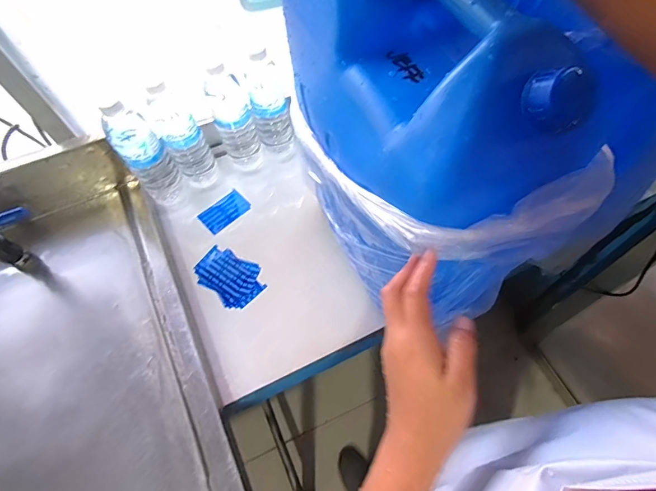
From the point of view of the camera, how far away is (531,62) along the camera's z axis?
0.246 m

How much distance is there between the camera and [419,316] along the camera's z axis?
297 millimetres

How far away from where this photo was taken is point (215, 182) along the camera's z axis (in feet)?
2.435

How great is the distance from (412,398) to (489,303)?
10.45 inches

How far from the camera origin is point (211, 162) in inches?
28.35

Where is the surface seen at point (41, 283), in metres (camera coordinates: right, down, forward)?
(-0.434, 0.057, 0.644)

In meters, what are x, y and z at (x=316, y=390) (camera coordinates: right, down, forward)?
(-0.035, 0.489, 1.358)

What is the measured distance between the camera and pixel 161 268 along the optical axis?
0.606 metres

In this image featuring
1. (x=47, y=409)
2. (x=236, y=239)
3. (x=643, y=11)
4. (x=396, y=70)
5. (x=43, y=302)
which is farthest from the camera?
(x=236, y=239)

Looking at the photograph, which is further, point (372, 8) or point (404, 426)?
point (372, 8)

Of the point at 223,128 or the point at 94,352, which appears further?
the point at 223,128

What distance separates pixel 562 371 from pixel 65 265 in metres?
1.397

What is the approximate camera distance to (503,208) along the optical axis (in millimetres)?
281

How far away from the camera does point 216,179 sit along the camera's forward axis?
74.1 centimetres

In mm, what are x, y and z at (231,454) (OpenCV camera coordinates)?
(-114, 251, 489)

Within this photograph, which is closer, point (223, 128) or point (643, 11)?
point (643, 11)

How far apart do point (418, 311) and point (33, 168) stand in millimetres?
594

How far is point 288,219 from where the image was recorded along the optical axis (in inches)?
34.39

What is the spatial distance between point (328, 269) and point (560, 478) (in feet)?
1.788

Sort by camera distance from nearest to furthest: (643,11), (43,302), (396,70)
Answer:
(643,11)
(396,70)
(43,302)

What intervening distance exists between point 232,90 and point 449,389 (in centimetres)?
54.5

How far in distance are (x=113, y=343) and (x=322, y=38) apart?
48.4cm

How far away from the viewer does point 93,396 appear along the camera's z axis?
53.5 centimetres
